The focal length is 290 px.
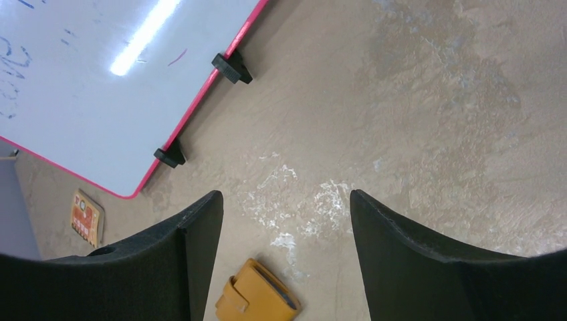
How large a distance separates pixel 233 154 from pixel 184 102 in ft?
0.259

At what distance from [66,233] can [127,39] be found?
0.551m

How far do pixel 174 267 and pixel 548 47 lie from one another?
252mm

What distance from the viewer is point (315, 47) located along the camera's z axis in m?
0.274

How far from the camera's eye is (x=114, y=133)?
36.2 centimetres

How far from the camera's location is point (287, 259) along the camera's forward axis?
31.9 cm

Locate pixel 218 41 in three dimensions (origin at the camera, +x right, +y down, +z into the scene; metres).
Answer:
(-0.068, -0.119, 0.278)

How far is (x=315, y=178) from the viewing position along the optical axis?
289mm

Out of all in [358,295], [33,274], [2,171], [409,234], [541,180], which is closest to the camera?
[33,274]

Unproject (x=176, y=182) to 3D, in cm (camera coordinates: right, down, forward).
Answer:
(-15.7, 2.4, 40.6)

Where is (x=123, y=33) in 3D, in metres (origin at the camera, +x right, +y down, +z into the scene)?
(-0.161, -0.129, 0.280)

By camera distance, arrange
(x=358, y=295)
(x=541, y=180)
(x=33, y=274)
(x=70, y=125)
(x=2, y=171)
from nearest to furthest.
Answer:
(x=33, y=274)
(x=541, y=180)
(x=358, y=295)
(x=70, y=125)
(x=2, y=171)

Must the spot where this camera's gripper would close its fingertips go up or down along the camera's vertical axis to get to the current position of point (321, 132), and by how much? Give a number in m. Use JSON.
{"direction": "up", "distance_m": 0.047}

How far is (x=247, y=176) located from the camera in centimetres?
33.7

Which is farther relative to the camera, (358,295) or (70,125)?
(70,125)

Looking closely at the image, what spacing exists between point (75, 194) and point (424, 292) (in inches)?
26.53

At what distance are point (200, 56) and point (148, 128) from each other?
0.397ft

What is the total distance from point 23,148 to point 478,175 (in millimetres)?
538

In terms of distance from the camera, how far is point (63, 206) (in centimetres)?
62.2

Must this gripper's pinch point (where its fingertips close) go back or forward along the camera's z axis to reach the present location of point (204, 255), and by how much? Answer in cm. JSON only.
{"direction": "back", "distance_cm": 3.5}

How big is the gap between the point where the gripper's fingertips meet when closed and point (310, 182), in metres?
0.145

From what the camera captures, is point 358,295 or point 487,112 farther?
point 358,295

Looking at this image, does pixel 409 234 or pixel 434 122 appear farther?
pixel 434 122

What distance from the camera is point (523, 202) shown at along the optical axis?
0.667ft

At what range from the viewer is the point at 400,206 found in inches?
9.79

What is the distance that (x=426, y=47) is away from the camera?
0.739 feet

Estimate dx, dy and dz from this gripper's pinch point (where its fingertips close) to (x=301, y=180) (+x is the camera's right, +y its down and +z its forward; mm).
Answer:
(15, 1, 148)
